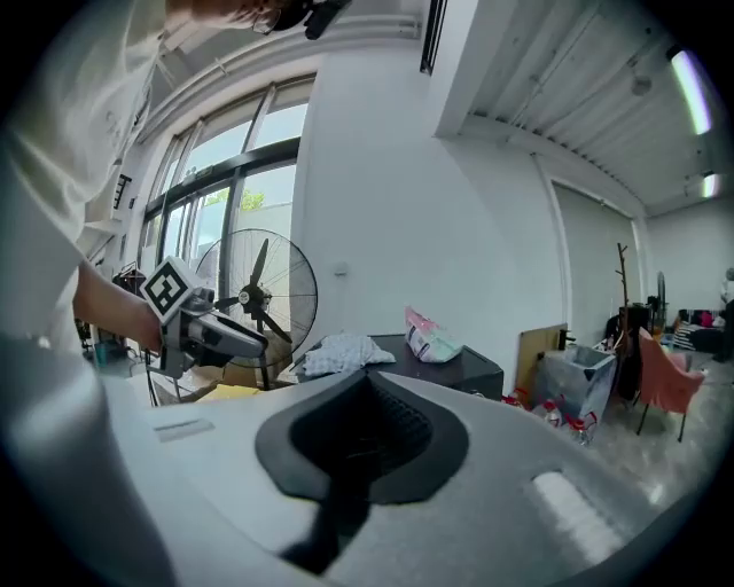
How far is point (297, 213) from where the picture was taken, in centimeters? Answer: 114.0 centimeters.
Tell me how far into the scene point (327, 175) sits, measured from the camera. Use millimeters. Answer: 1153 millimeters.
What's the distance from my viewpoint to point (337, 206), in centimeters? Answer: 114.4 centimeters.
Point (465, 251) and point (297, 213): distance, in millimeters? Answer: 1202 millimeters.
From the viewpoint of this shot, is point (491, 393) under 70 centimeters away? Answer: Yes.
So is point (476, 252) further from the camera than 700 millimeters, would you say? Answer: Yes.
